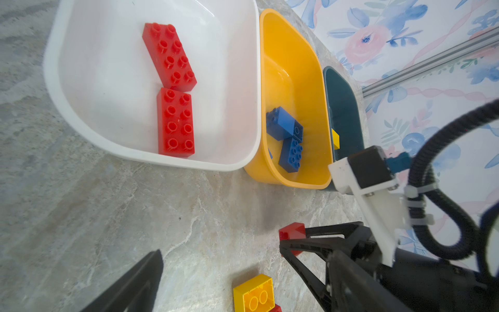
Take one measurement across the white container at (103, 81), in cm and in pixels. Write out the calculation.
True size ~ 17.1 cm
Edges: (46, 85), (260, 85)
Apparent size = 260 - 46 = 214 px
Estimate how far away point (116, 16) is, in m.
0.180
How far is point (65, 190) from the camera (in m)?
0.137
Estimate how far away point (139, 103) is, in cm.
18.0
